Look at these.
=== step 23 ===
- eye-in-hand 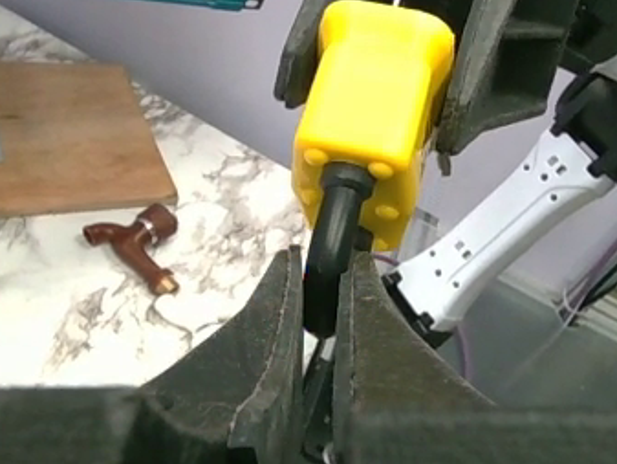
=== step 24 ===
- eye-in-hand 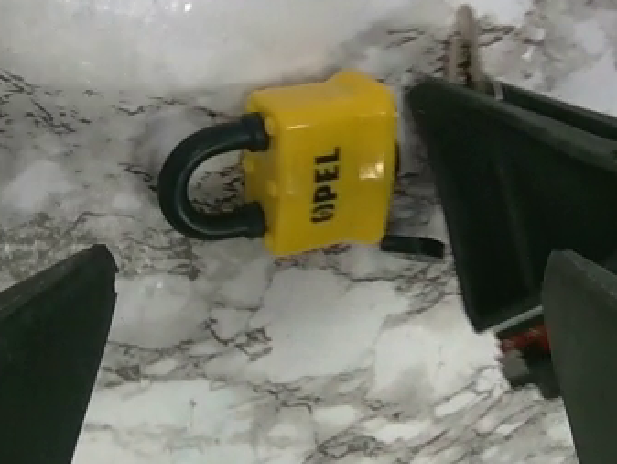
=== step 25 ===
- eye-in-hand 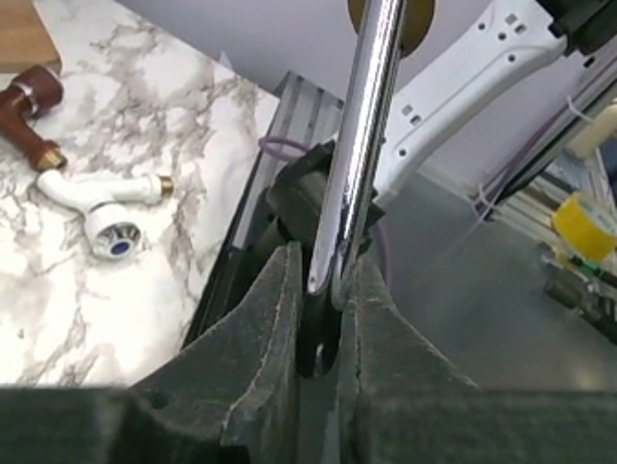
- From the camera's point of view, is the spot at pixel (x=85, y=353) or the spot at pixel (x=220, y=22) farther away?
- The spot at pixel (x=220, y=22).
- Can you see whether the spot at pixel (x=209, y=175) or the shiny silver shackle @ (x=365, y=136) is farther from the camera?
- The spot at pixel (x=209, y=175).
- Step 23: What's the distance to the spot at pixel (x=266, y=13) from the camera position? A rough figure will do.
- Approximately 84 centimetres.
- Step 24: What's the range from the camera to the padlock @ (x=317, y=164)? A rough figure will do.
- Approximately 19 centimetres.
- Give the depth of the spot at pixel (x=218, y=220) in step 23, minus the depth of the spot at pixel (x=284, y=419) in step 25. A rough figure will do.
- 74 centimetres.
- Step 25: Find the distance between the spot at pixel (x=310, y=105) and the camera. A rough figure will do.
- Approximately 86 centimetres.
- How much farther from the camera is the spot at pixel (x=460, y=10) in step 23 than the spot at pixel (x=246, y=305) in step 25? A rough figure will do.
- 10 centimetres.
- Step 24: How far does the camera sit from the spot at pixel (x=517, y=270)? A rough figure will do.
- Approximately 20 centimetres.
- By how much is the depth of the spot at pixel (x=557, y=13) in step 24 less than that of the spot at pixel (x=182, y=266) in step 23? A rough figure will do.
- 49 centimetres.
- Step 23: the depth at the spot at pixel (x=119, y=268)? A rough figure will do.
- Approximately 72 centimetres.
